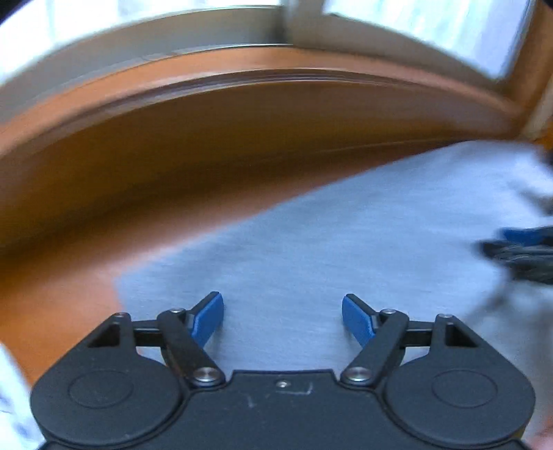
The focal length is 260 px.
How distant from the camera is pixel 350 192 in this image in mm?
219

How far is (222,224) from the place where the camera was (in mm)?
186

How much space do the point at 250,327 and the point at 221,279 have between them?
0.035 metres

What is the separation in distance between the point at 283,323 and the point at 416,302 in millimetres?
91

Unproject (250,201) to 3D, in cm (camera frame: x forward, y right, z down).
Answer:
(20.2, -2.2, -2.7)

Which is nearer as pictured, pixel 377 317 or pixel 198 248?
pixel 377 317

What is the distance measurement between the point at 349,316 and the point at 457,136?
426 millimetres

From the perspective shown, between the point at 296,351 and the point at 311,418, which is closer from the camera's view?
the point at 311,418

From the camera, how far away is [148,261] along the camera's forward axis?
161mm

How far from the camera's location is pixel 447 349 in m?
0.064

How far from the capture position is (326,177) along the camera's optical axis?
0.229 metres

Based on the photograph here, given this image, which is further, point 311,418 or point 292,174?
point 292,174

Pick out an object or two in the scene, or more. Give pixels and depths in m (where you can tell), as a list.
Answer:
- brown wooden table [86,242]: 0.163 m
- raised wooden ledge [241,114]: 0.196 m
- pale cloth [10,397]
- grey fleece garment [345,242]: 0.184 m

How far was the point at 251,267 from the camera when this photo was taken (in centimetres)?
16.2

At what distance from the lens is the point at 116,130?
152 millimetres

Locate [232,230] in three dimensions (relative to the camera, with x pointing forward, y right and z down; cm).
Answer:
(18.3, -3.4, -0.4)

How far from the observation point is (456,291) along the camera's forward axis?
0.164 metres

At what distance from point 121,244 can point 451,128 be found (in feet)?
1.581
